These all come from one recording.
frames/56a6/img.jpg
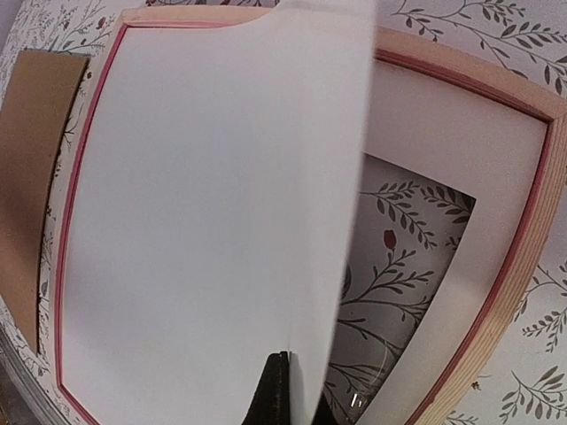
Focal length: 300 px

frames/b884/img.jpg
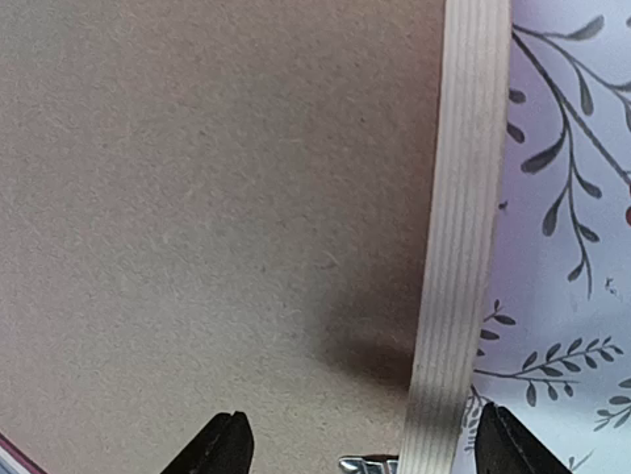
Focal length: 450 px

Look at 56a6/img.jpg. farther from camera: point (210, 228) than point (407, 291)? yes
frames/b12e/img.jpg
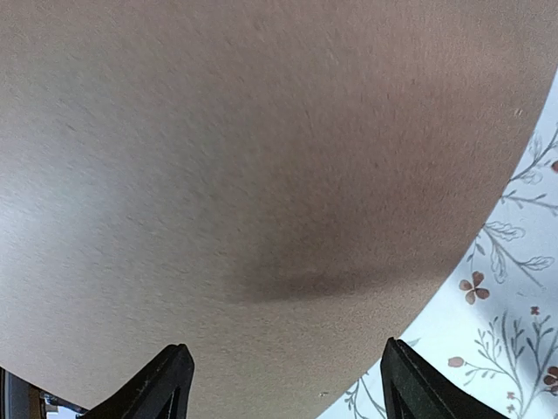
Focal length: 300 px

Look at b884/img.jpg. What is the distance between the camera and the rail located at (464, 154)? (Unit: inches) 3.6 inches
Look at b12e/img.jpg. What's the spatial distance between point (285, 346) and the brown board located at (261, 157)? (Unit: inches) 3.3 inches
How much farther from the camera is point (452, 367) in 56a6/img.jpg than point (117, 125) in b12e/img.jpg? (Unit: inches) 1.8 inches
